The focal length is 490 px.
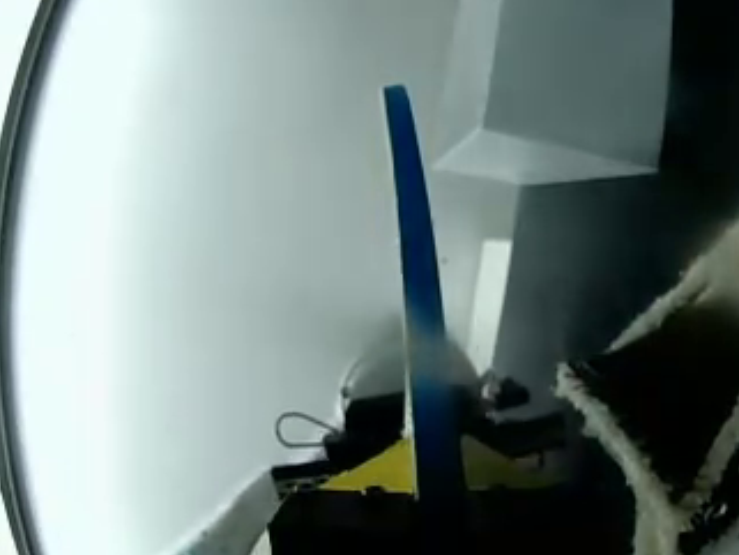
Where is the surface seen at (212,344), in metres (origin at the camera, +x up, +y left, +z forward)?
(-0.229, 0.548, 1.625)

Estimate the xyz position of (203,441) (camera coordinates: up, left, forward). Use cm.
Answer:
(-59.6, 62.7, 166.3)

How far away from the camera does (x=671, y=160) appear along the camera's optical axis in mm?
293

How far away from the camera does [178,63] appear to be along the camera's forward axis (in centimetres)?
151.6

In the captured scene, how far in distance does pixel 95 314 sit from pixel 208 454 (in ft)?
2.183

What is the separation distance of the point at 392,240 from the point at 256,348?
0.587m

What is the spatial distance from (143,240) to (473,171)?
1353mm

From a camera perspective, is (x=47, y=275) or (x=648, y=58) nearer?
(x=648, y=58)

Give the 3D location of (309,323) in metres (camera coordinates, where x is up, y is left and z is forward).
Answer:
(-0.151, 0.200, 1.605)

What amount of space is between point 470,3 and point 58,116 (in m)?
1.666

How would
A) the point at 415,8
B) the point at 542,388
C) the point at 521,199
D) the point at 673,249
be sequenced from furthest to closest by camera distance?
the point at 415,8, the point at 521,199, the point at 542,388, the point at 673,249

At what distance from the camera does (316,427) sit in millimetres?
1644

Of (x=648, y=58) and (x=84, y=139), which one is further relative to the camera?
(x=84, y=139)

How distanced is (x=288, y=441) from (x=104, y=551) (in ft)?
3.856

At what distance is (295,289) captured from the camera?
5.225 ft

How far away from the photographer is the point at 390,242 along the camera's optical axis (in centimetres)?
156.2

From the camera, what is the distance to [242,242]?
5.184ft

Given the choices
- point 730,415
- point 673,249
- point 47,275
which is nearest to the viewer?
point 730,415

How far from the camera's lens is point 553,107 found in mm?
305

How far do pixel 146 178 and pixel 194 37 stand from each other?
1.701 ft

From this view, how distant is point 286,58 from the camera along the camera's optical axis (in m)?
1.500

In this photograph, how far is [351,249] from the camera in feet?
5.152

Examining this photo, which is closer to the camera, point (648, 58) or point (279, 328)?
point (648, 58)
